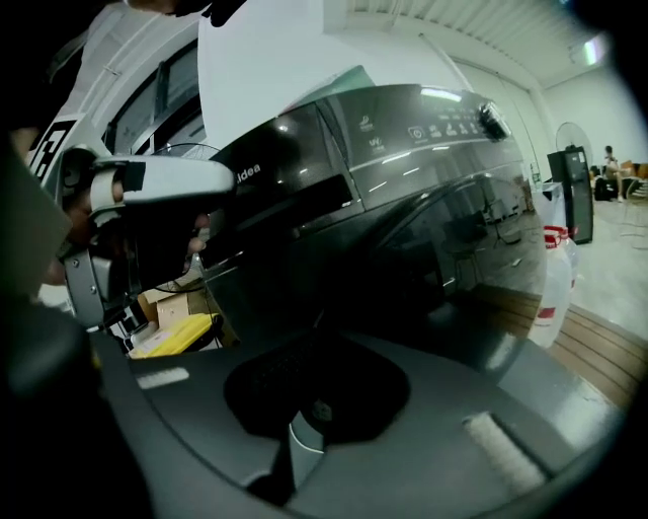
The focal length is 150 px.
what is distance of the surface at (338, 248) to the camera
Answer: Close to 145 millimeters.
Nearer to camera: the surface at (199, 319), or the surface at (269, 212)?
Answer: The surface at (269, 212) is nearer the lens.
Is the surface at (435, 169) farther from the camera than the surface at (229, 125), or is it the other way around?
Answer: The surface at (229, 125) is more distant.
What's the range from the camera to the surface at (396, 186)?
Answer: That's 134 millimeters.
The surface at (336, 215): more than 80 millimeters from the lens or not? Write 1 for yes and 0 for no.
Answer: 1
